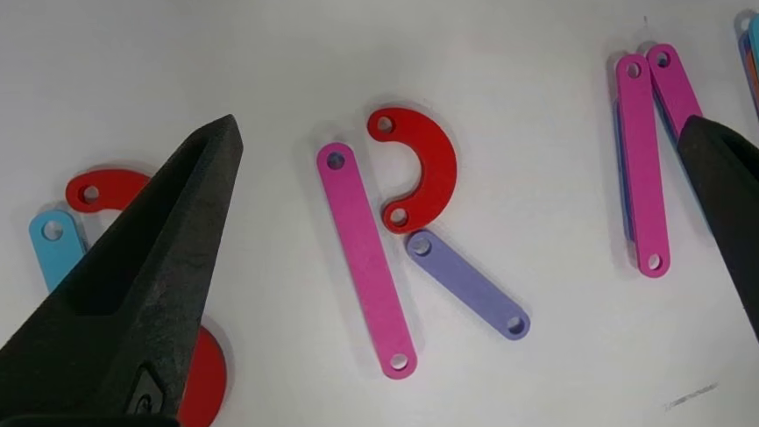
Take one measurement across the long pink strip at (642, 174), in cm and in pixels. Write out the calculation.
Real size: about 13.0 cm
Edge pixels: (629, 55), (653, 276)
Apparent size = sqrt((653 - 629)^2 + (276 - 55)^2) = 222 px
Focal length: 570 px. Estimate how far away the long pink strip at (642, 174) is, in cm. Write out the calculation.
Distance from the camera = focal length * real size / apparent size = 570 * 13.0 / 222 = 33.4 cm
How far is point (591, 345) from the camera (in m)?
0.334
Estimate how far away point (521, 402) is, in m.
0.327
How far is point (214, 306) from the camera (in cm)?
29.6
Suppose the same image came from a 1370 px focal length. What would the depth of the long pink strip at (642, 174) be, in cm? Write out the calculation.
Distance from the camera = focal length * real size / apparent size = 1370 * 13.0 / 222 = 80.2 cm
